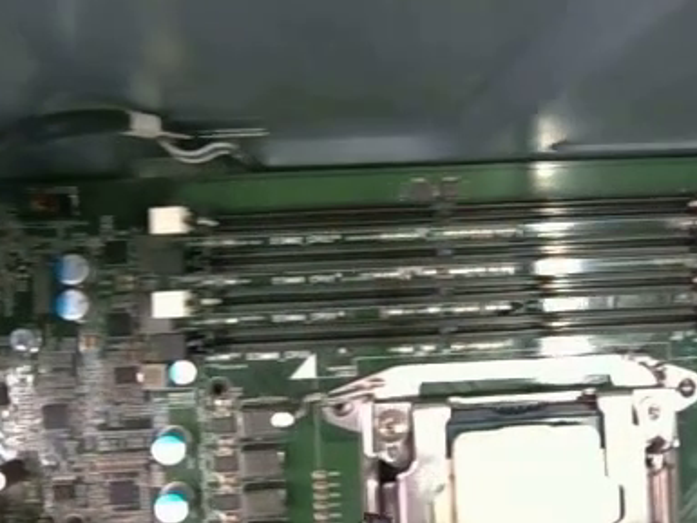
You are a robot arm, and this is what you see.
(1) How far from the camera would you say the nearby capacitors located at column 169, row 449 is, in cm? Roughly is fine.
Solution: The camera is 18 centimeters from the nearby capacitors located at column 169, row 449.
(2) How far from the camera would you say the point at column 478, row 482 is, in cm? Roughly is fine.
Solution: The camera is 19 centimeters from the point at column 478, row 482.
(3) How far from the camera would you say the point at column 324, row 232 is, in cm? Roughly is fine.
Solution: The camera is 19 centimeters from the point at column 324, row 232.
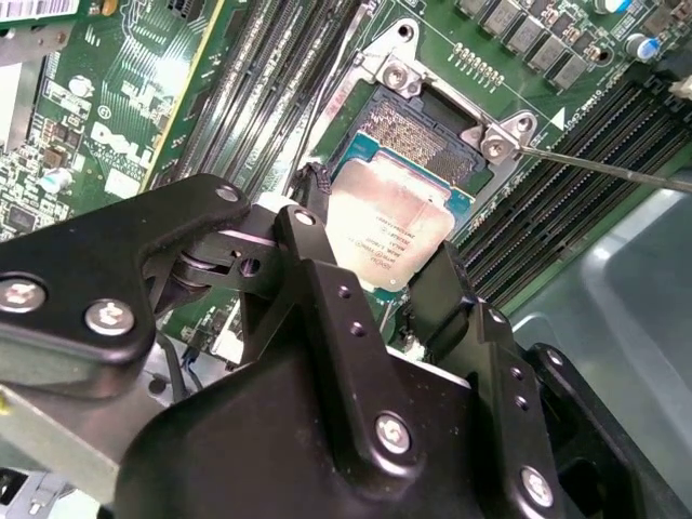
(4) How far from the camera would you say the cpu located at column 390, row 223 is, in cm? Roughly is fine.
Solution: The camera is 15 centimeters from the cpu located at column 390, row 223.
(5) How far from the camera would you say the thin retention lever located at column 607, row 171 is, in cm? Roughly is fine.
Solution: The camera is 12 centimeters from the thin retention lever located at column 607, row 171.
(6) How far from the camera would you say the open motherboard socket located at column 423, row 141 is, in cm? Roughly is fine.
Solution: The camera is 17 centimeters from the open motherboard socket located at column 423, row 141.
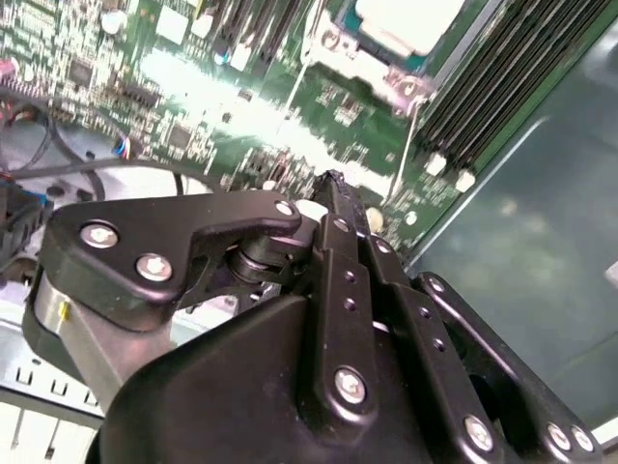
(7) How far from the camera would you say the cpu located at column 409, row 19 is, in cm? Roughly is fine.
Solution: The camera is 18 centimeters from the cpu located at column 409, row 19.
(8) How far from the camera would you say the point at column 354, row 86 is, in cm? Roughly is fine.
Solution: The camera is 20 centimeters from the point at column 354, row 86.
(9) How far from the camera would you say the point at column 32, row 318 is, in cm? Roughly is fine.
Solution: The camera is 8 centimeters from the point at column 32, row 318.
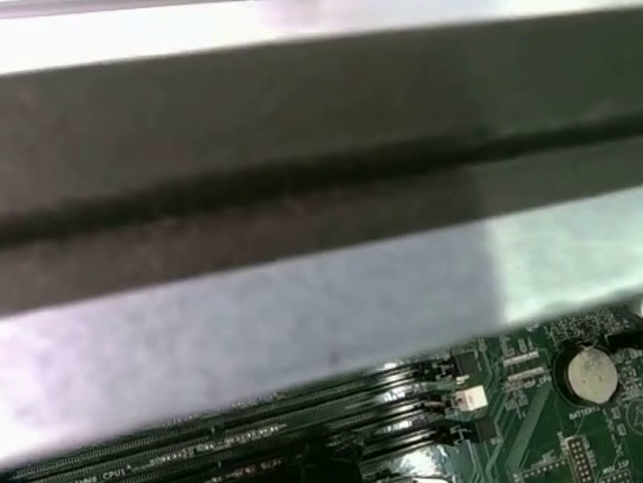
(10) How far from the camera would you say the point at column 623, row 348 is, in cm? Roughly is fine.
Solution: The camera is 21 centimeters from the point at column 623, row 348.
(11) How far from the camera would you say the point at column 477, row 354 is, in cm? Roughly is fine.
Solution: The camera is 19 centimeters from the point at column 477, row 354.
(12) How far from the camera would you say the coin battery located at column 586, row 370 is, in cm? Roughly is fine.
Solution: The camera is 19 centimeters from the coin battery located at column 586, row 370.
